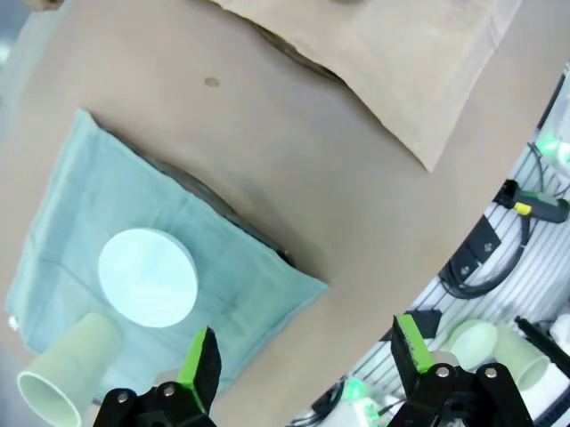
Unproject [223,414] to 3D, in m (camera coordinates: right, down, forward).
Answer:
(-0.105, 0.291, 0.443)

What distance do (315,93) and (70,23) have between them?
0.324 metres

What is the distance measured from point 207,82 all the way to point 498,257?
1.941 feet

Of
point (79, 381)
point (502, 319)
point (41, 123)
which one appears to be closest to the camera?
point (79, 381)

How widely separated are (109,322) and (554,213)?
78.2cm

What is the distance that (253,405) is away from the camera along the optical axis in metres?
0.438

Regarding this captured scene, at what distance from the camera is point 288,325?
39.4 centimetres

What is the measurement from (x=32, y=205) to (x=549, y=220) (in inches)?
34.05

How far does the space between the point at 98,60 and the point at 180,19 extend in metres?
0.108

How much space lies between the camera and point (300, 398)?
43.6cm

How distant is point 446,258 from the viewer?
0.380 metres

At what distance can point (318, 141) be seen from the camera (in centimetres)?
33.4

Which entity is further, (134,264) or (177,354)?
(177,354)

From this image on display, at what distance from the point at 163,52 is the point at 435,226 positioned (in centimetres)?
37.6

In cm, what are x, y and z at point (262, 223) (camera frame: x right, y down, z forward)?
(-3.1, -0.8, 35.6)

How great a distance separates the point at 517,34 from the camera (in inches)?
11.62

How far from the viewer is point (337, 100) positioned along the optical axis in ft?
1.058

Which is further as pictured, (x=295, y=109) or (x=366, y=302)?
(x=366, y=302)

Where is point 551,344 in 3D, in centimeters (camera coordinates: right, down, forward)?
(46.6, 20.4, 41.3)

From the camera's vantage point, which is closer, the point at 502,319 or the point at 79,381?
the point at 79,381

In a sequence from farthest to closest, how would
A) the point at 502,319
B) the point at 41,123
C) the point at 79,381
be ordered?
the point at 502,319
the point at 41,123
the point at 79,381

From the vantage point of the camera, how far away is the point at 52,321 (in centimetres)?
37.7

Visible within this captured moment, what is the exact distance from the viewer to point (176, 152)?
330 millimetres
